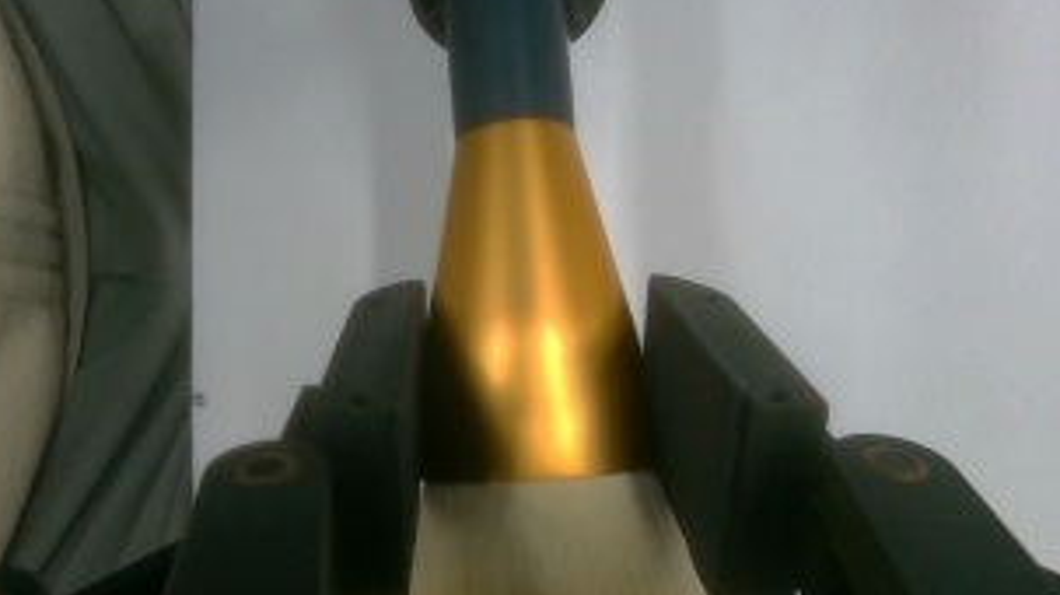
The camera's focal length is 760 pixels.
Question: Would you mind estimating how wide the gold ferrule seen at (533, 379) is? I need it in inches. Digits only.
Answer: 0.8

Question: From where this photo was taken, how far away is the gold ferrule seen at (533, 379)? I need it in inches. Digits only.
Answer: 3.2

